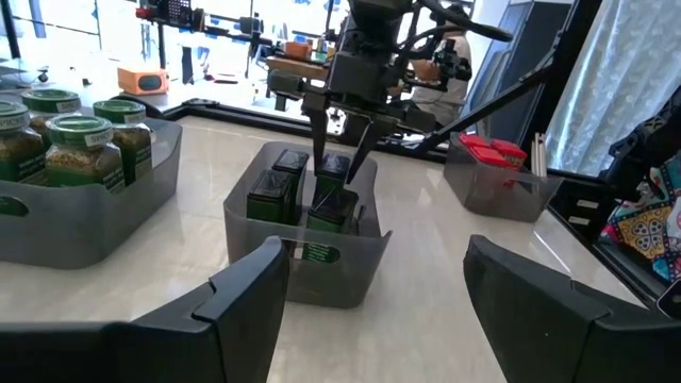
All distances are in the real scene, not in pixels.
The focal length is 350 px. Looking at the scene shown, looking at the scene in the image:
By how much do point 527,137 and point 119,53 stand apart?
4.162m

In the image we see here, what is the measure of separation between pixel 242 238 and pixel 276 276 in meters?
0.217

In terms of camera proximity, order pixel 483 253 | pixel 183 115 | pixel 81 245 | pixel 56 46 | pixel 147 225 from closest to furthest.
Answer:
pixel 483 253, pixel 81 245, pixel 147 225, pixel 183 115, pixel 56 46

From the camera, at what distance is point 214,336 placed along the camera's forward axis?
58mm

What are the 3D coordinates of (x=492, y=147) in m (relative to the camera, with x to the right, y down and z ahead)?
(0.337, -0.109, 0.779)

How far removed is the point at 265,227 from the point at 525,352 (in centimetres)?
24.0

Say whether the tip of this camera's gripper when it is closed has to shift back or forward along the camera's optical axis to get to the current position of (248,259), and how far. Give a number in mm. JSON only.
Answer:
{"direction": "back", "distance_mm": 24}

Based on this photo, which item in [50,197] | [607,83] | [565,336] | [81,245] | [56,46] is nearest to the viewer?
[565,336]

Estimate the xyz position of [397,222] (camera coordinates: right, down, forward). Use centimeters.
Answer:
(8.9, 4.6, 57.0)

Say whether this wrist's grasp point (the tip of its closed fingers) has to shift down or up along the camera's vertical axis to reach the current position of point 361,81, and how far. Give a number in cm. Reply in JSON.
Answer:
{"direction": "up", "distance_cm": 12.7}

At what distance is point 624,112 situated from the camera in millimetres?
2938

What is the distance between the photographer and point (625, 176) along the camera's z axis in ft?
3.471

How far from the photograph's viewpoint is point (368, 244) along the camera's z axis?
302mm

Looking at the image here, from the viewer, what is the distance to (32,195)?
0.279 metres

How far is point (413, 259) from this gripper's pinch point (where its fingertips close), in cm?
38.8

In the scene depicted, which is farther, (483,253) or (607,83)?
(607,83)

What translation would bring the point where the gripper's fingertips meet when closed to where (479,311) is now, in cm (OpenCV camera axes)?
(2.8, 1.3, -1.4)

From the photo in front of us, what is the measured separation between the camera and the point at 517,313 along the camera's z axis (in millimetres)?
78

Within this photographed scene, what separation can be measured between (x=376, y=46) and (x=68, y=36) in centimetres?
456.4

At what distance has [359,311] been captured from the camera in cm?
36.5

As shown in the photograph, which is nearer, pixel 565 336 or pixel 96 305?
pixel 565 336

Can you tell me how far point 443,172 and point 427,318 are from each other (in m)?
0.534

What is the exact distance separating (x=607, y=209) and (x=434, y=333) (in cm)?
109.2

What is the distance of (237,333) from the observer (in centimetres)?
6.7

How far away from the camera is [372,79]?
0.325 m

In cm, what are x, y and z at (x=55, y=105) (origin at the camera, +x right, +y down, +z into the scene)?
(-30.3, -9.4, 35.9)

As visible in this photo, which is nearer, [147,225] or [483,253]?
[483,253]
